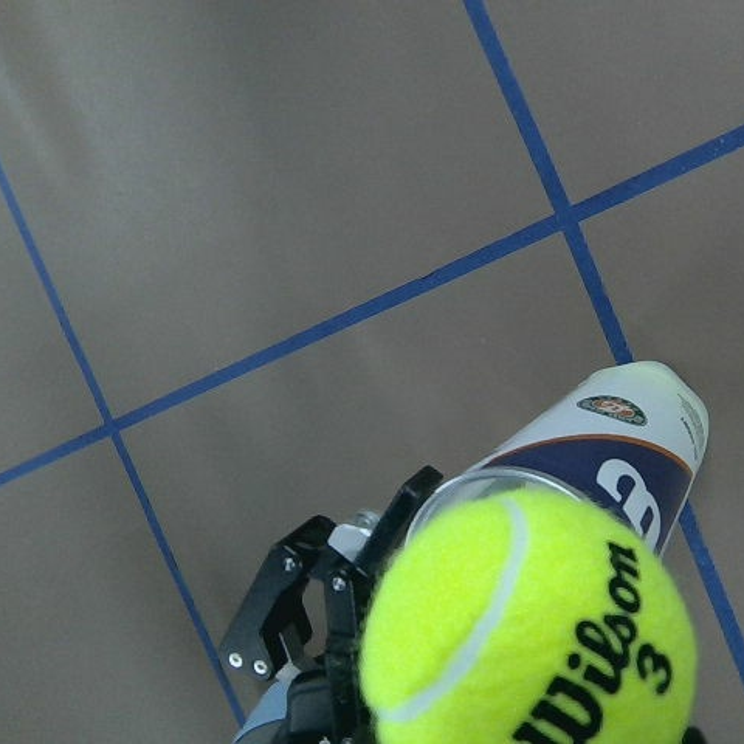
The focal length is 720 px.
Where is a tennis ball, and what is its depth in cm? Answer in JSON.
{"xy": [526, 620], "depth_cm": 11.8}
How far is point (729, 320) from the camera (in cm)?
37.8
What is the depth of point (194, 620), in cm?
57.4
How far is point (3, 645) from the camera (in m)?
0.675
